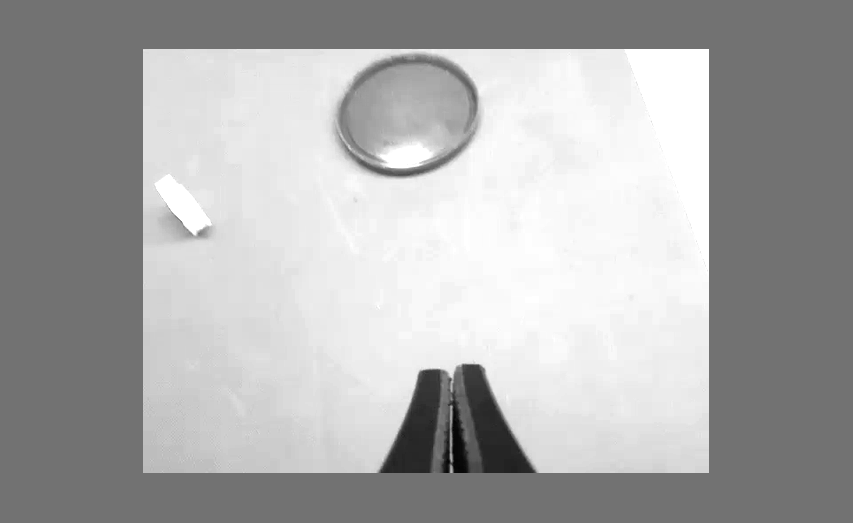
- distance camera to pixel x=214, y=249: 31.1 cm
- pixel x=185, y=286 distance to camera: 30.3 cm
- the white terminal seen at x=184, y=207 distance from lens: 30.1 cm
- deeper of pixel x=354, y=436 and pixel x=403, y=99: pixel x=403, y=99
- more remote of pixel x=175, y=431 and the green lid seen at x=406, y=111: the green lid seen at x=406, y=111
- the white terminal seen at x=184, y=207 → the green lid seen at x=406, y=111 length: 14.2 cm
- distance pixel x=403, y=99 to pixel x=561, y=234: 13.3 cm
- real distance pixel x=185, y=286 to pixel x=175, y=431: 7.9 cm
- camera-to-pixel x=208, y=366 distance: 28.1 cm
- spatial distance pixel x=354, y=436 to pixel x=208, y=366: 8.8 cm
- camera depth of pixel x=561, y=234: 28.9 cm
